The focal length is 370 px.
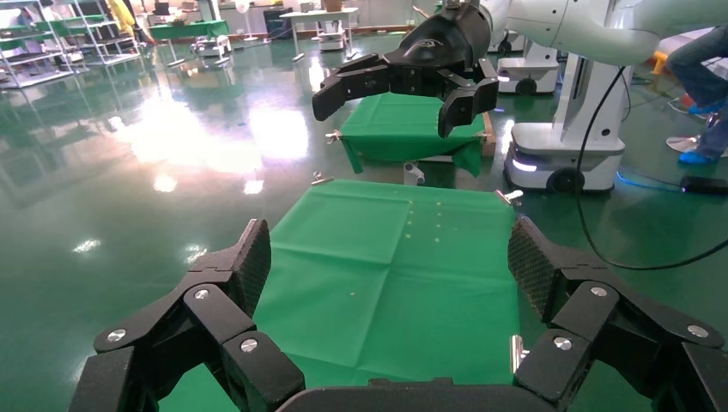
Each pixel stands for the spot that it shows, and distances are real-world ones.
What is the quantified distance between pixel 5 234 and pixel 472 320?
164.6cm

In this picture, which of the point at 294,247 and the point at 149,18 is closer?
the point at 294,247

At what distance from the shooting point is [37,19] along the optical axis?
4.04 m

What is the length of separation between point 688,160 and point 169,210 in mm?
2244

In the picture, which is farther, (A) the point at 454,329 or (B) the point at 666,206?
(B) the point at 666,206

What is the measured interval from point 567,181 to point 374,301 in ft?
3.43

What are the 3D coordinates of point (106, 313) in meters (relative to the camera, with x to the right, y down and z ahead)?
(-0.726, 0.290, 1.039)

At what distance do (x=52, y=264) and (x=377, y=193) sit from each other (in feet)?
3.57

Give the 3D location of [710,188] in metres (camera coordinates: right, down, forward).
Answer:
(1.311, -0.084, 1.405)

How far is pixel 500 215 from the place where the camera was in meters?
1.01

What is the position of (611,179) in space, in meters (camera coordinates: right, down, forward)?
(0.954, -0.119, 1.433)

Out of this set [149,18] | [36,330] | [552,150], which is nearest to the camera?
[36,330]

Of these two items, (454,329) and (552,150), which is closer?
(454,329)

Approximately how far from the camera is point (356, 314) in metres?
0.72

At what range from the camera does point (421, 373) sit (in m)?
0.61

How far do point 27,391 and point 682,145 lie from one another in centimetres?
256.7

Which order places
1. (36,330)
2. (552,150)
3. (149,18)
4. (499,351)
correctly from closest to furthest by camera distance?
(499,351) < (36,330) < (552,150) < (149,18)

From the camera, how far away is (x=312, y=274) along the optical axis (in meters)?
0.81

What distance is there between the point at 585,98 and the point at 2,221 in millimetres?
2199

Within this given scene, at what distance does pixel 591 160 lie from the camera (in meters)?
1.39

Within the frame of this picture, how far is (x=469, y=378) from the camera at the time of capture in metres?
0.60

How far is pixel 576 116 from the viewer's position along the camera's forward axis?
1325 mm

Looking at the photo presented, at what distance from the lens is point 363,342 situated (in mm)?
665
